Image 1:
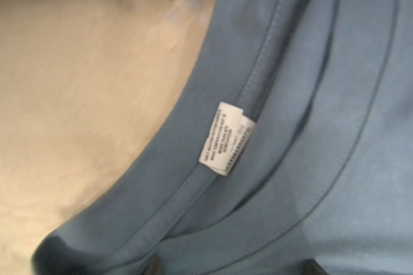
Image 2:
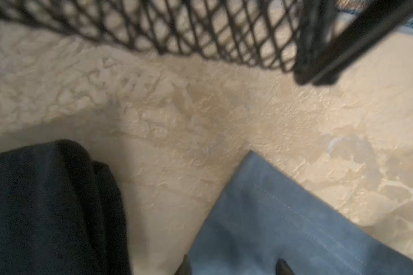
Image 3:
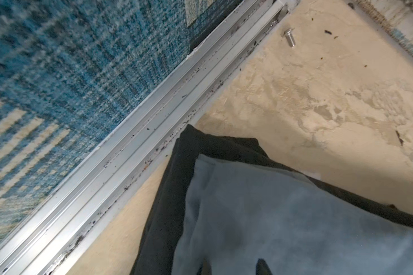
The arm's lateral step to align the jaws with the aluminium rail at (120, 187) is 10.1 cm left.
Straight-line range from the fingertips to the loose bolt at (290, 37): 20.1 cm.
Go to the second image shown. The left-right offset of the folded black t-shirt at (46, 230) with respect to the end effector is 8.3 cm left.
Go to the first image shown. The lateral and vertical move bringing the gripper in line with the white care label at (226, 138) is 0.2 cm left and 5.7 cm up.
